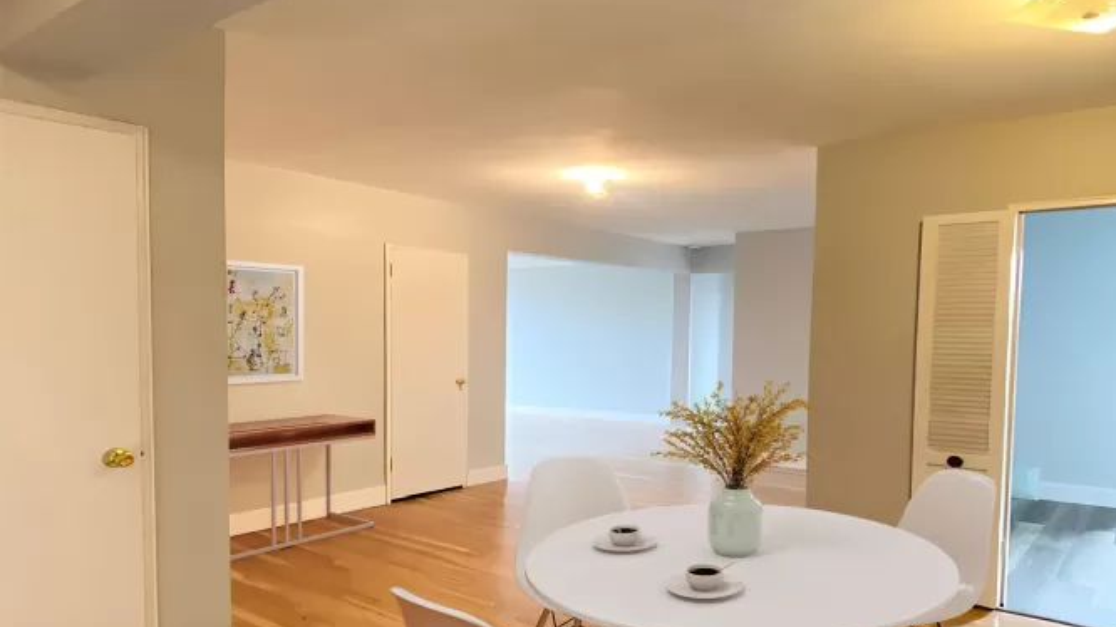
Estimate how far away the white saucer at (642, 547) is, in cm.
205.5
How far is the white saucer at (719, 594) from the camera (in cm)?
168.8
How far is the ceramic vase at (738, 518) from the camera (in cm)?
201.6
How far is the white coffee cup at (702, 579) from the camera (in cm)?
169.2
